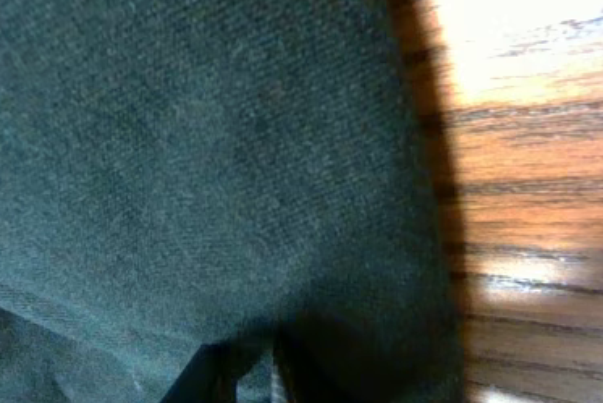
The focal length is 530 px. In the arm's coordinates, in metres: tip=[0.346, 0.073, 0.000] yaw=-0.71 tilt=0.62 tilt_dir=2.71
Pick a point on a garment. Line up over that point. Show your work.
Garment: at (80, 117)
Going straight down, the gripper lands at: (251, 363)
Offset right in the image ~ -0.024 m
Offset up in the image ~ 0.046 m
Image right, in the arm's axes = (cos(yaw), sin(yaw)) = (cos(-0.71), sin(-0.71)) = (0.758, -0.652)
Image up, in the arm's axes = (-sin(yaw), cos(yaw)) = (0.652, 0.758)
Move = offset right * image right + offset up * image up = -0.024 * (0.758, -0.652) + 0.046 * (0.652, 0.758) = (0.012, 0.051) m
New position = tip + move = (0.346, 0.073) + (0.012, 0.051) = (0.358, 0.124) m
Distance to move = sqrt(0.012**2 + 0.051**2) = 0.052 m
Lined up already (within 0.02 m)? 0.052 >= 0.02, so no
